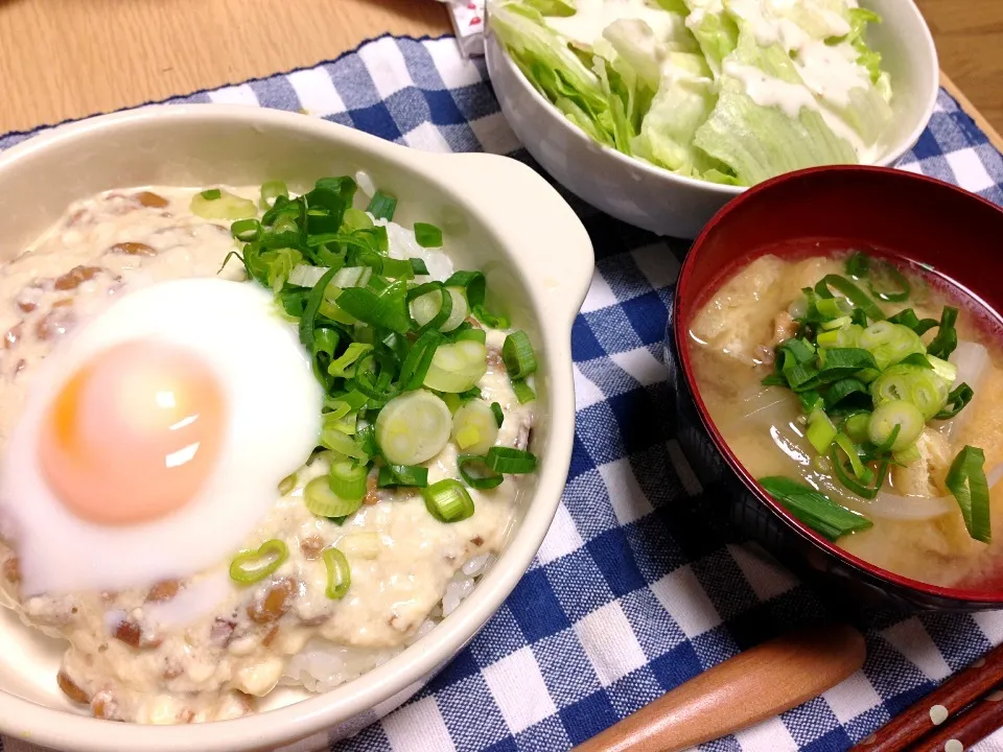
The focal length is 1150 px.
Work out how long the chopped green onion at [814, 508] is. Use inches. Physically, the chopped green onion at [814, 508] is about 1.0 inches in length.
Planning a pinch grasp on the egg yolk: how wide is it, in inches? The width across the egg yolk works out to 1.6 inches.
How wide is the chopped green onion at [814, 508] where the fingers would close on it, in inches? The chopped green onion at [814, 508] is roughly 0.3 inches across.
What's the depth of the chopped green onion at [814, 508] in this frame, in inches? The distance between the camera and the chopped green onion at [814, 508] comes out to 10.3 inches.
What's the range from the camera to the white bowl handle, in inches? In this image, the depth of the white bowl handle is roughly 10.3 inches.
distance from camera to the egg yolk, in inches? The egg yolk sits 9.2 inches from the camera.
